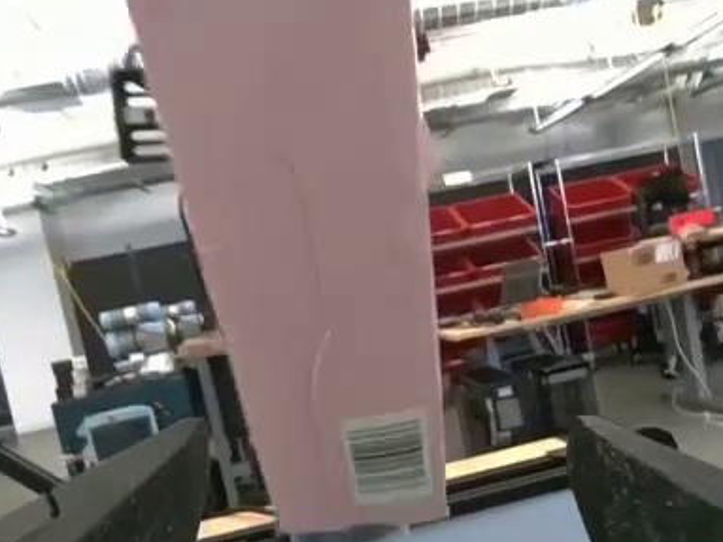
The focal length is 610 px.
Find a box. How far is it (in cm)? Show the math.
Position in the image: (646, 269)
Endpoints: (606, 278), (682, 256)
Apparent size = √((682 - 606)² + (278 - 256)²) = 79 px
True size ≈ 40.7 cm
Depth = focal length × true size / apparent size = 610 × 40.7 / 79 = 314.3 cm
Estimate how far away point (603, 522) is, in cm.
9.4
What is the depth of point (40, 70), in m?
4.039
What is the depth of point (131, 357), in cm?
284.0
